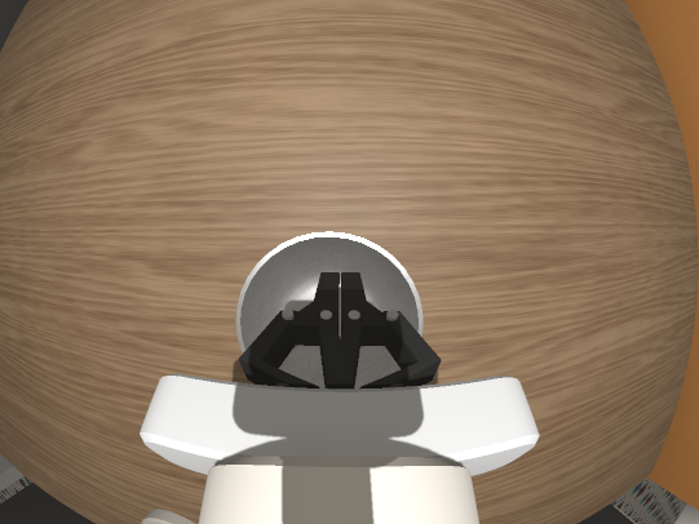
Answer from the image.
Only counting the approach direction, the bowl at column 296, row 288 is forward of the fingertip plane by four centimetres.
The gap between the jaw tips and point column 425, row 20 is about twenty-five centimetres.
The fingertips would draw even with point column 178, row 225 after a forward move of seven centimetres.
